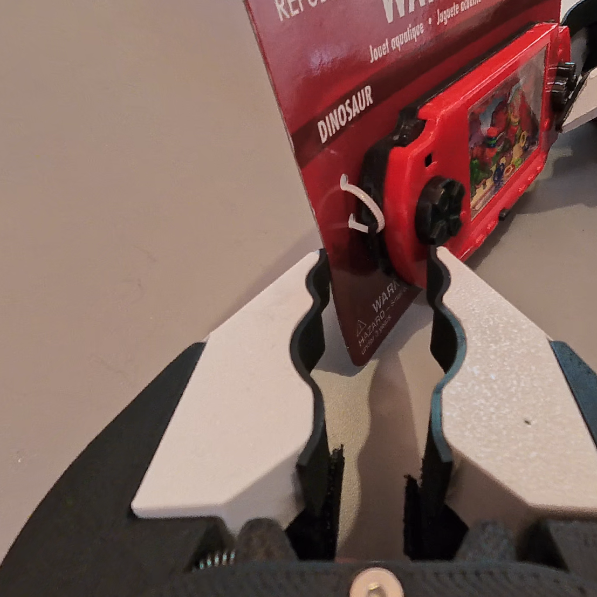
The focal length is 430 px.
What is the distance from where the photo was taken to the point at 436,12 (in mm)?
133

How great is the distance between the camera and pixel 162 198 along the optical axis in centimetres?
21.4

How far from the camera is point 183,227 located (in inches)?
8.15

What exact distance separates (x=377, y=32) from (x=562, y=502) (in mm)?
123

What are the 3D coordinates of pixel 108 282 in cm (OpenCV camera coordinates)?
(-7.2, -0.7, 19.1)

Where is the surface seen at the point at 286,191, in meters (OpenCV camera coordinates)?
(-0.004, -0.055, 0.224)

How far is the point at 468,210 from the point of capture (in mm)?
158

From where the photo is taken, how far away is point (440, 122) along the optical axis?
0.129 metres

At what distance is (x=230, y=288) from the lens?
0.634ft

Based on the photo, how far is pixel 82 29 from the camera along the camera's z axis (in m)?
0.269

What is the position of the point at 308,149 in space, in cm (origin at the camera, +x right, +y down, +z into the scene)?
(0.4, -4.0, 11.7)

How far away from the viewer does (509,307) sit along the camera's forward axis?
0.314ft

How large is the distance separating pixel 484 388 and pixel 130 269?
0.158m

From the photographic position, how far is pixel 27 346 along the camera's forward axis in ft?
0.575
